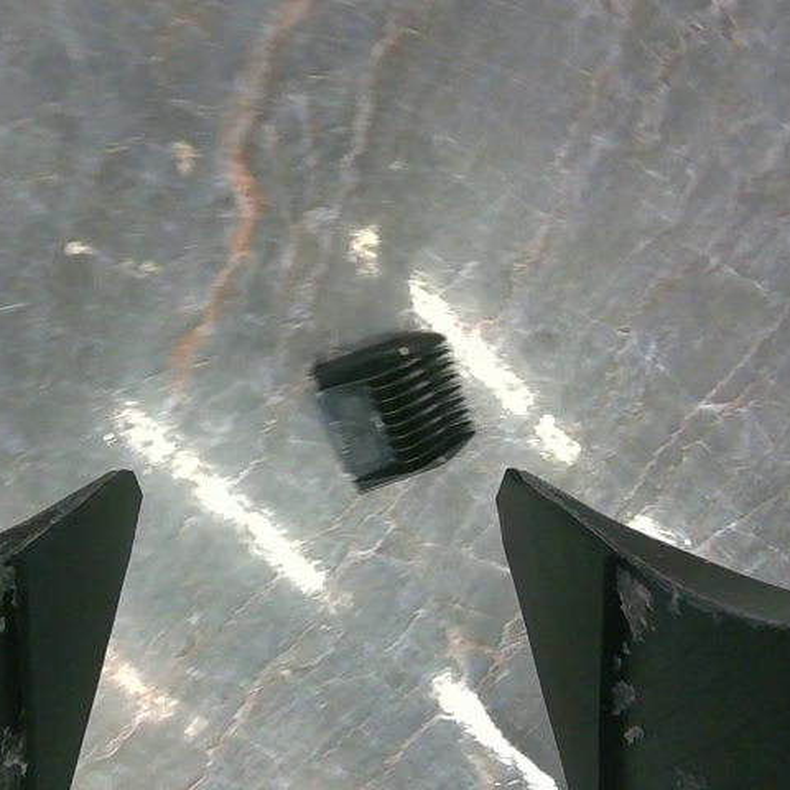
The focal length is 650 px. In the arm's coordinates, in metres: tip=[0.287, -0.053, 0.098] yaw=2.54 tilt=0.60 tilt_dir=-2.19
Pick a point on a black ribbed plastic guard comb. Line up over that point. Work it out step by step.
Black ribbed plastic guard comb: pixel (392, 407)
Going straight down, the gripper lands at: (316, 393)
Error right in the image ≈ 0.027 m
Error up in the image ≈ -0.004 m
Image right, in the arm's axes = (cos(yaw), sin(yaw)) = (cos(2.54), sin(2.54)) = (-0.824, 0.566)
Image up, in the arm's axes = (-sin(yaw), cos(yaw)) = (-0.566, -0.824)
Move = error right × image right + error up × image up = 0.027 × (-0.824, 0.566) + (-0.004) × (-0.566, -0.824) = (-0.020, 0.019) m
New position = tip + move = (0.287, -0.053) + (-0.020, 0.019) = (0.267, -0.034) m
Length of the move = √((-0.020)² + 0.019²) = 0.028 m
Lined up before moving (within 0.02 m)? 0.028 ≥ 0.02, so no
